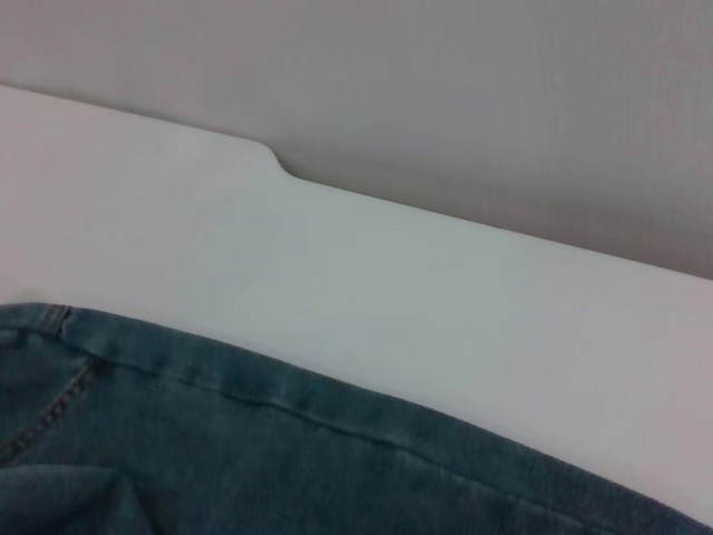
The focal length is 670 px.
Does the camera see the spot at pixel (237, 149) at a greater distance than the spot at pixel (77, 443)?
A) Yes
B) No
A

Find the depth of the spot at pixel (646, 28).
A) 25.4 centimeters
B) 48.5 centimeters
A

From where this photo was taken, how far away is the spot at pixel (188, 260)?
A) 38.7 centimeters
B) 24.3 centimeters
C) 61.6 centimeters
A

What's the 3D distance the spot at pixel (77, 443) to the spot at pixel (403, 198)?
A) 42.1 centimeters
B) 22.3 centimeters
C) 11.9 centimeters
D) 79.3 centimeters
B

